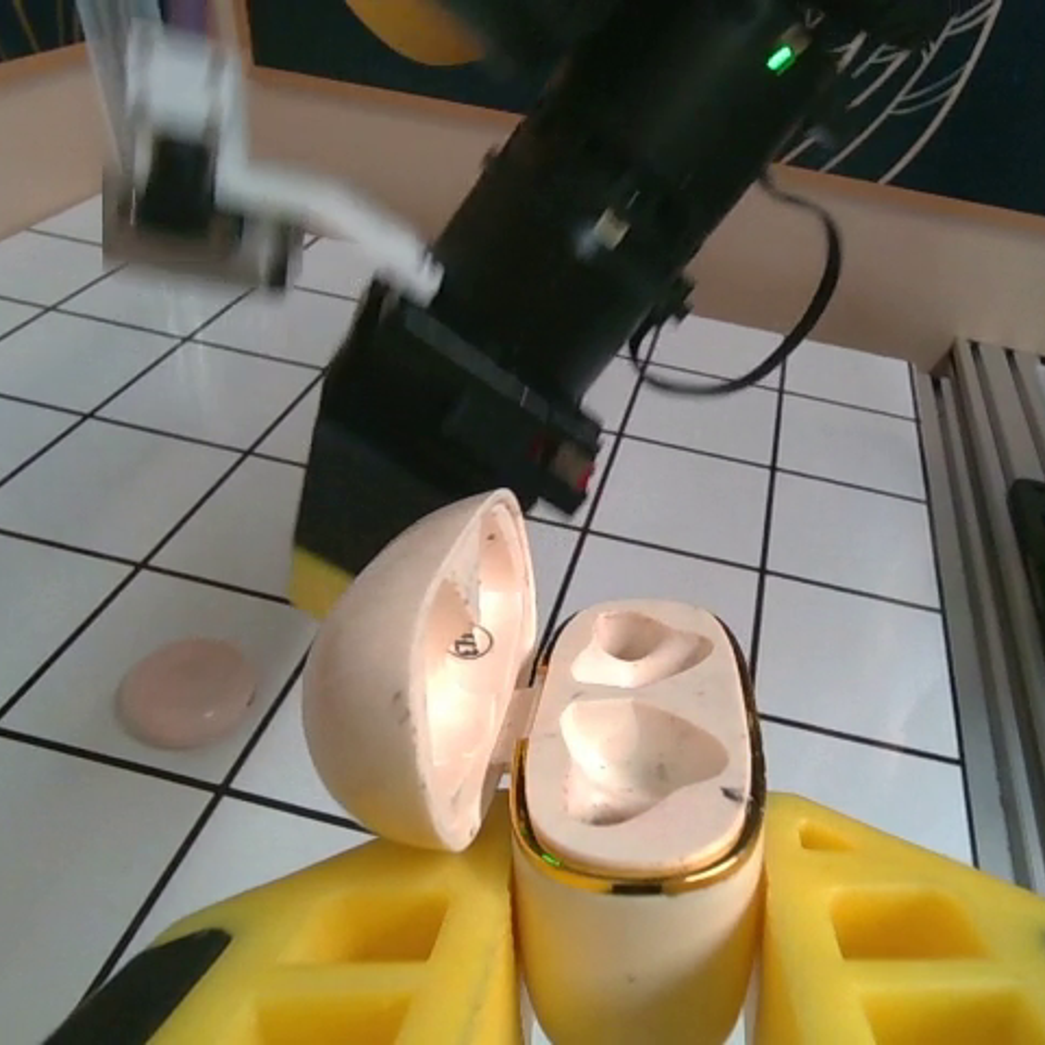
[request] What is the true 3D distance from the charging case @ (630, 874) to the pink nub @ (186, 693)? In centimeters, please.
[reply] 33.2 cm
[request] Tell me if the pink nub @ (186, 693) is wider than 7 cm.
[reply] no
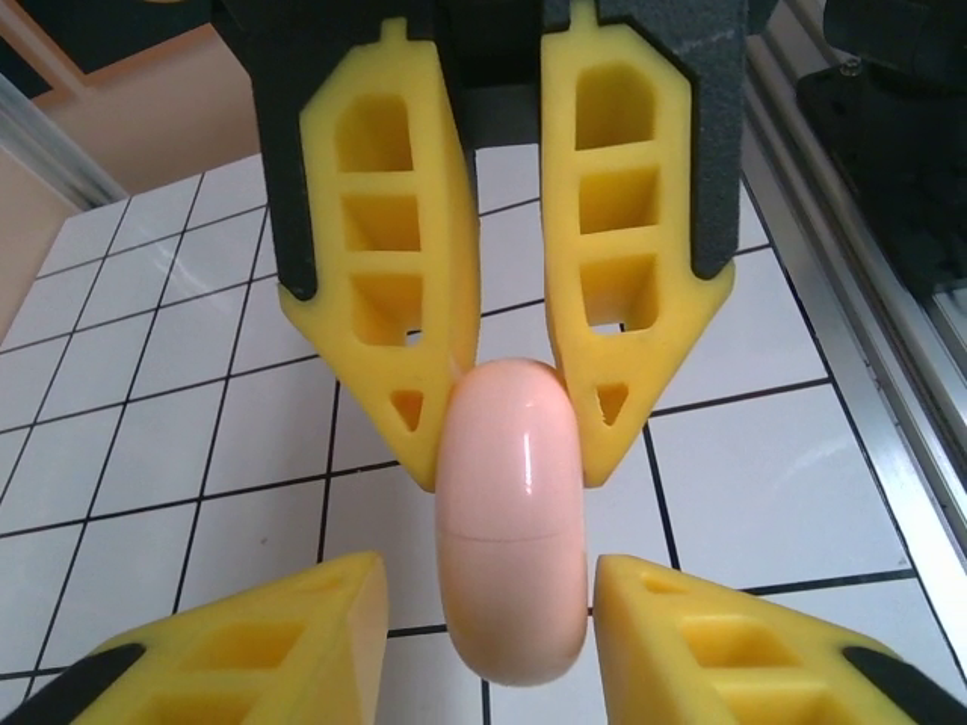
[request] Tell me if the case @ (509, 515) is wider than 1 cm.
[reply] yes
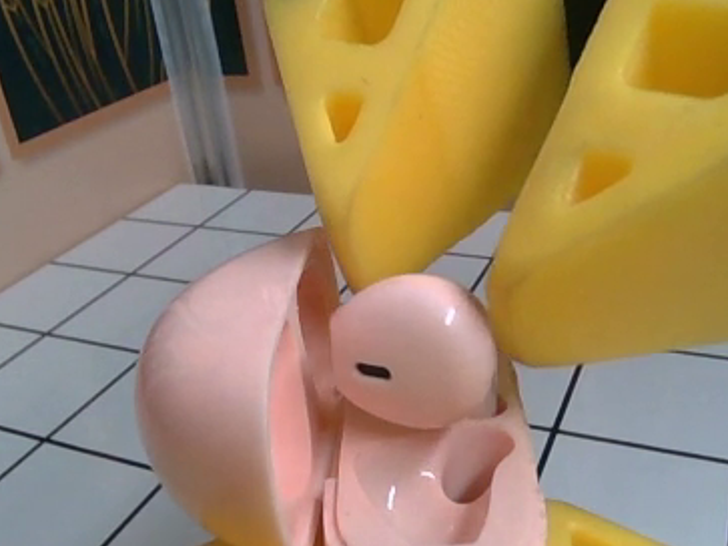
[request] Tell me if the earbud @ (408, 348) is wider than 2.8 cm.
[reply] no
